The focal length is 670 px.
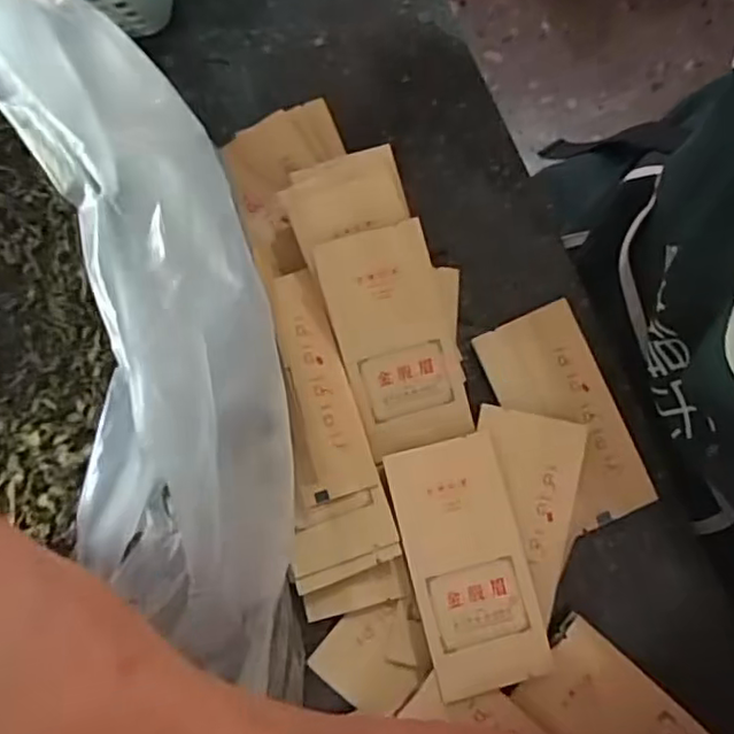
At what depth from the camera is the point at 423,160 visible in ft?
1.222

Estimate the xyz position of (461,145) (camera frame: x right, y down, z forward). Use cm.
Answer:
(5.3, -12.4, 37.0)

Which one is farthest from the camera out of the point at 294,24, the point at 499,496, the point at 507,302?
the point at 294,24

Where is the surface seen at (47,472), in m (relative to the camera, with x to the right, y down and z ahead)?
(-0.113, 0.037, 0.246)

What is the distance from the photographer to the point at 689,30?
1175mm

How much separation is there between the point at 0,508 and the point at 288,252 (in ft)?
0.568

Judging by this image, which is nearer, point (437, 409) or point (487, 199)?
point (437, 409)

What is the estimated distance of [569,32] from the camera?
1.195 m

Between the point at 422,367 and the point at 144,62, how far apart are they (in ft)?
0.569

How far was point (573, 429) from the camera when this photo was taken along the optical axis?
1.046ft

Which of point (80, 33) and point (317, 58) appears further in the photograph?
point (317, 58)

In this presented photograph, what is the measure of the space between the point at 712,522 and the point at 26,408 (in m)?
0.343

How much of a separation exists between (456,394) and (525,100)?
100.0 cm

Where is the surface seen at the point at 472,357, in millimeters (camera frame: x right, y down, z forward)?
(56, -5, 351)

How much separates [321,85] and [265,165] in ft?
0.233

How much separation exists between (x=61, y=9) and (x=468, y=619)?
28.4 cm

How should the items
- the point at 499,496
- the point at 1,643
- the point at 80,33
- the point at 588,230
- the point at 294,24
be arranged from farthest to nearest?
the point at 588,230
the point at 294,24
the point at 499,496
the point at 80,33
the point at 1,643

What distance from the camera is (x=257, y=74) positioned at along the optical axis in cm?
38.6

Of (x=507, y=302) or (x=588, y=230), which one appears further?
(x=588, y=230)

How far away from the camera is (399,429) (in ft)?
1.078

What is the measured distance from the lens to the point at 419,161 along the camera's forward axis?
1.222ft

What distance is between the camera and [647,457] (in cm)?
33.2

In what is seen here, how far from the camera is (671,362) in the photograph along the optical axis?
0.315 metres
